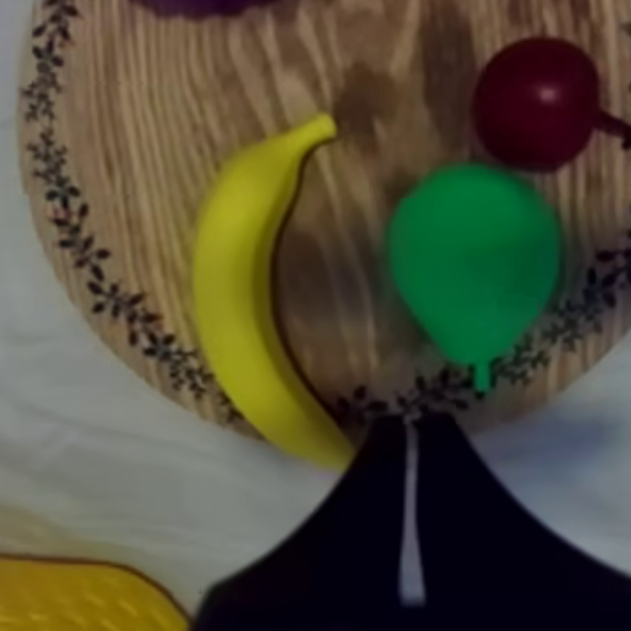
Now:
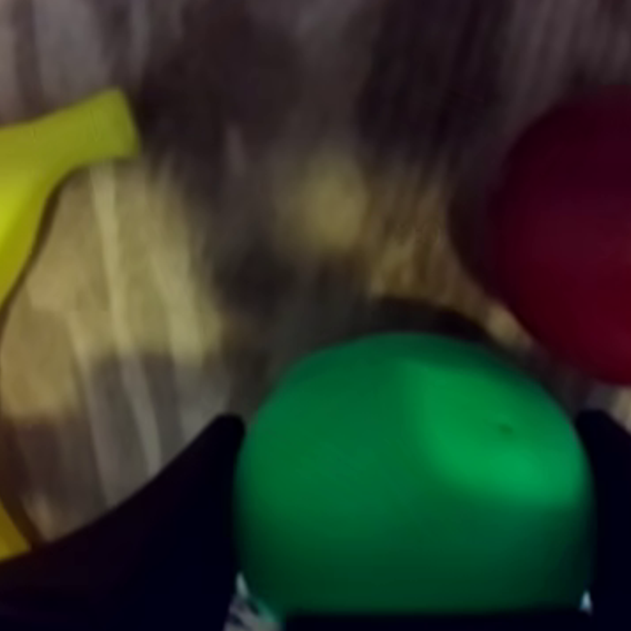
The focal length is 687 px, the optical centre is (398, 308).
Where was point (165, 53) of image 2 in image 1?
[339, 95]
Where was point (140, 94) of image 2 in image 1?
[333, 113]
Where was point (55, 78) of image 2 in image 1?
[292, 116]
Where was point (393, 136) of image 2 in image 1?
[442, 104]
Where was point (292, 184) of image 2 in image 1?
[406, 136]
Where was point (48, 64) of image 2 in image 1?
[288, 111]
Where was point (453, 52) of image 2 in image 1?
[454, 62]
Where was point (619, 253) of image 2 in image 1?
[518, 100]
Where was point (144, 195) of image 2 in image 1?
[343, 157]
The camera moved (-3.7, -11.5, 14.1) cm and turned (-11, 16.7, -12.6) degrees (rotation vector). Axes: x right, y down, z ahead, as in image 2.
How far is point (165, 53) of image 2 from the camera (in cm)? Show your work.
In image 1: (339, 95)
Lens distortion: too large to triangulate
Depth by eye: about 11.7 cm
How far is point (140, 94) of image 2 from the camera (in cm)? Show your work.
In image 1: (333, 113)
Lens distortion: too large to triangulate
Depth by eye: about 12.1 cm
